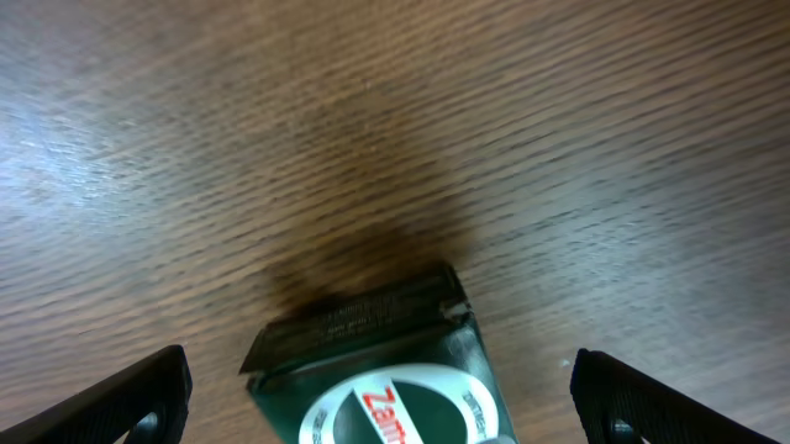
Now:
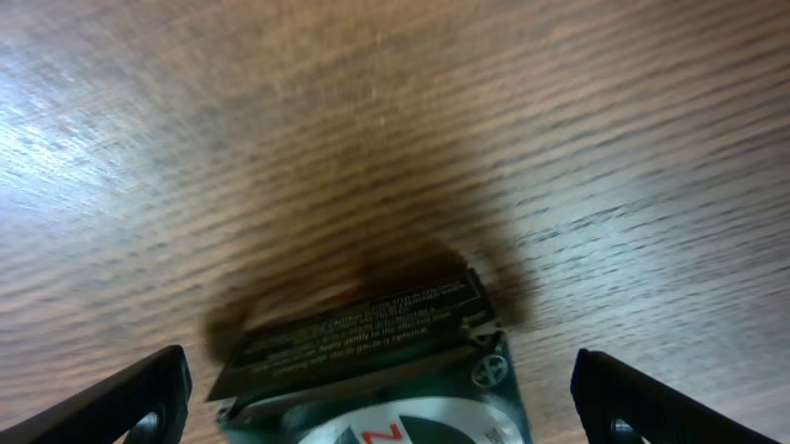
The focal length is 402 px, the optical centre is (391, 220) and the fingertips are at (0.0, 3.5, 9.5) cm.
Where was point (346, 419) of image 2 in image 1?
[350, 385]
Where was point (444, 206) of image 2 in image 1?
[427, 214]
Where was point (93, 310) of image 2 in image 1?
[143, 306]
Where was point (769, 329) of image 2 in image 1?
[711, 312]
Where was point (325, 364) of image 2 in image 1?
[332, 342]
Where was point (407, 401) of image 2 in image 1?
[398, 368]
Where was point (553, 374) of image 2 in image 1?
[528, 356]
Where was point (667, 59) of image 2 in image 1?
[598, 93]
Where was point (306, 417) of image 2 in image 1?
[318, 384]
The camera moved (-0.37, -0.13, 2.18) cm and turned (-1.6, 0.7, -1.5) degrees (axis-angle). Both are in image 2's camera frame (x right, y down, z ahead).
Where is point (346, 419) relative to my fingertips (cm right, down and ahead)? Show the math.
In image 1: (350, 385)
Lens distortion: small
Without the rotation = (350, 385) rotated by (1.6, -0.7, 1.5) degrees = (341, 371)
Shift in y = 371 - 419 = -48 px
Pixels from centre = 371 - 220 = 151 px
Depth = (focal length * move down - pixels from centre * move ahead) / shift = (402 * (-0.13) - 151 * 2.18) / (-48) = (-52.26 - 329.18) / (-48) = -381.44 / (-48) = 7.9 cm
Right of the camera = (x - centre x) * depth / focal length = (346 - 391) * 7.9 / 402 = -0.9 cm
Down from the camera = (y - centre y) * depth / focal length = (419 - 220) * 7.9 / 402 = 3.9 cm
From the fingertips = (right, down, depth) - fingertips = (-0.9, 3.9, 7.9) - (0.0, 3.5, 9.5) = (-0.9, 0.4, -1.6) cm
Would closing now pinch that exact spot? yes
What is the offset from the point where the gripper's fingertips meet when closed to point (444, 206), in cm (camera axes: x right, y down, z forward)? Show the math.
In image 1: (427, 214)
Lens distortion: small
Without the rotation = (427, 214) rotated by (1.6, -0.7, 1.5) degrees = (422, 204)
Shift in x = 422 - 444 = -22 px
Pixels from centre = 422 - 391 = 31 px
Depth = (focal length * move right - pixels from centre * move ahead) / shift = (402 * (-0.37) - 31 * 2.18) / (-22) = (-148.74 - 67.58) / (-22) = -216.32 / (-22) = 9.8 cm
Right of the camera = (x - centre x) * depth / focal length = (444 - 391) * 9.8 / 402 = 1.3 cm
Down from the camera = (y - centre y) * depth / focal length = (206 - 220) * 9.8 / 402 = -0.3 cm
From the fingertips = (right, down, depth) - fingertips = (1.3, -0.3, 9.8) - (0.0, 3.5, 9.5) = (1.3, -3.8, 0.3) cm
Would closing now pinch that exact spot? no
